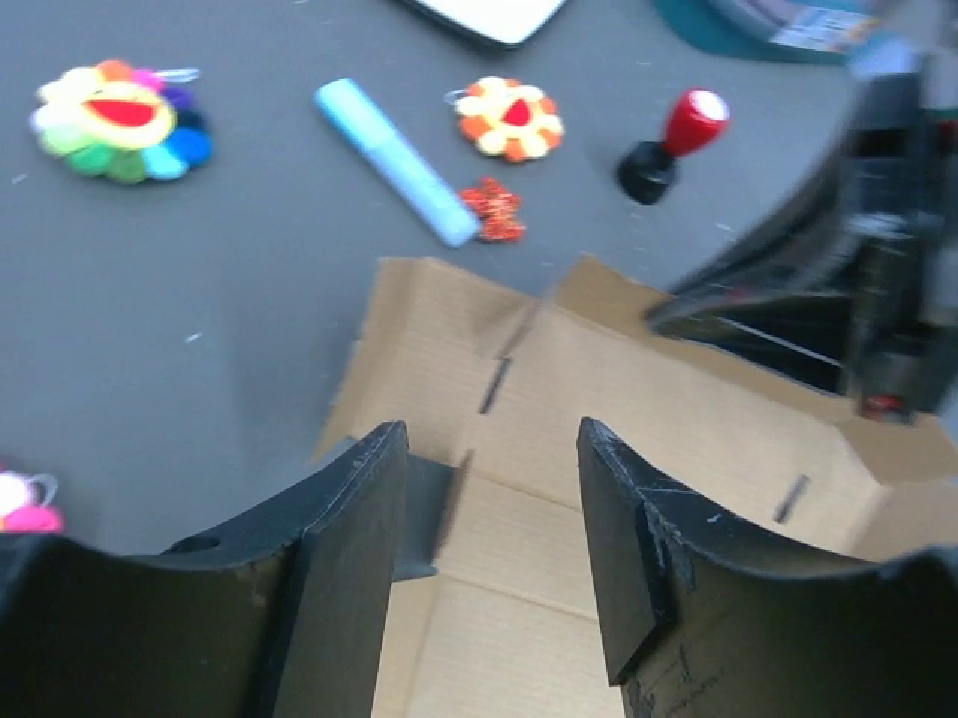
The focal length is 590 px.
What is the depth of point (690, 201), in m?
0.437
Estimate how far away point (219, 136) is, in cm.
30.8
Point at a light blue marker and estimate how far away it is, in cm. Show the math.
Position in the image: (345, 103)
Opposite edges: (326, 84), (470, 238)
Apparent size = √((470 − 326)² + (238 − 84)²) = 211 px
Actual size ≈ 11.9 cm
Depth = focal length × actual size ÷ apparent size = 590 × 11.9 ÷ 211 = 33.3 cm
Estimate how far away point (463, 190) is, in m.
0.356
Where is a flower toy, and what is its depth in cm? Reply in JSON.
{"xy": [111, 118], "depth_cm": 26.7}
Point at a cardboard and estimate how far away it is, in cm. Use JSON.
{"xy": [494, 636], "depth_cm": 25.6}
